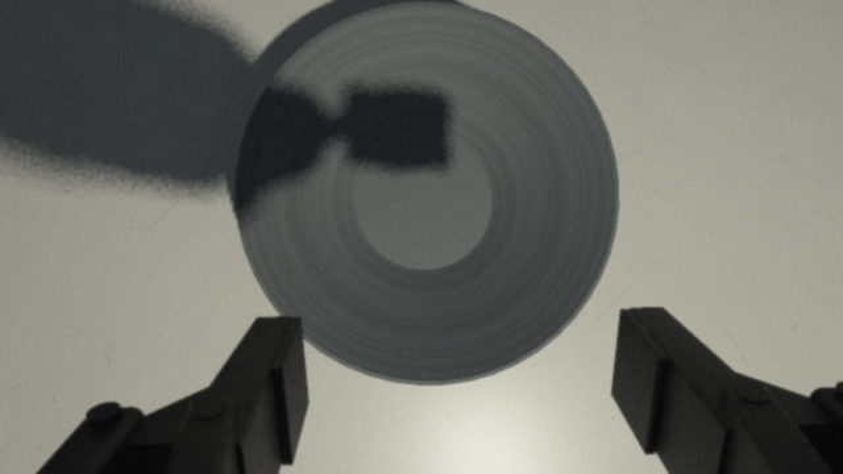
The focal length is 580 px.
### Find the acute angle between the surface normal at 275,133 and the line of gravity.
42 degrees

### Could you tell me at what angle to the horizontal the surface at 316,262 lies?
39 degrees

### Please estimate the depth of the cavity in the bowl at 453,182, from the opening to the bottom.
3.7 centimeters

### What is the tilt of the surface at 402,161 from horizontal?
0 degrees

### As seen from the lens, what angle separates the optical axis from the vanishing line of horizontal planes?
84 degrees

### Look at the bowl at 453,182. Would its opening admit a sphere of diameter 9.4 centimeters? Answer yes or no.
yes

